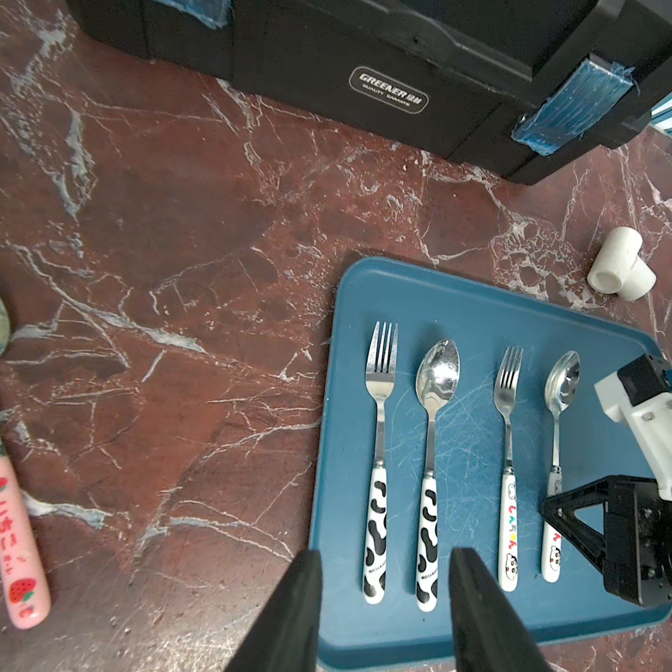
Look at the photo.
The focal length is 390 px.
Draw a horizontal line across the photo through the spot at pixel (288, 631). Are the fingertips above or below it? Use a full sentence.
The fingertips appear above the spot at pixel (288, 631) in the photo.

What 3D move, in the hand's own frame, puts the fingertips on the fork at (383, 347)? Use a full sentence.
You'd move 1 millimetre to the left, 47 millimetres down and 200 millimetres forward.

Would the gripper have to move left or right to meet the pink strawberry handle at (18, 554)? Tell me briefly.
My answer: left.

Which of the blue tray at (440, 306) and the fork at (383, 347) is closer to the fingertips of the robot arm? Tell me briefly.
Should be the fork.

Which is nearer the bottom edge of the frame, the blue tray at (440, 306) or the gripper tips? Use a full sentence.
The gripper tips are closer to the bottom edge than the blue tray at (440, 306).

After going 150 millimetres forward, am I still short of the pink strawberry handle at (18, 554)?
no

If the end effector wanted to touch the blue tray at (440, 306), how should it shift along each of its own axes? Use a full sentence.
Move the gripper 48 millimetres to the right, 34 millimetres down and 246 millimetres forward.

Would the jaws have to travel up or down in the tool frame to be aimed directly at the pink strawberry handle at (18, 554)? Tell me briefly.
It's down in the gripper's frame.

